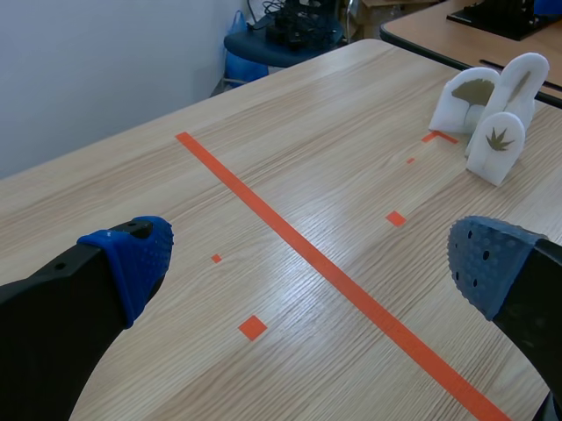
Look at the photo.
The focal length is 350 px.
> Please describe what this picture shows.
A light wood-grain table marked with a long orange-red stripe and small patches of the same color is seen between two dark gripper fingers with blue textured tips, with white stands bearing leaf shapes at the upper right.
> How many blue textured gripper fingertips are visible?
There are two blue textured gripper fingertips visible.
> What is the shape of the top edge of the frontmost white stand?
Rounded, like an arch
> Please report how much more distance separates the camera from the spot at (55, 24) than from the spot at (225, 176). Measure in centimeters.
55 centimetres
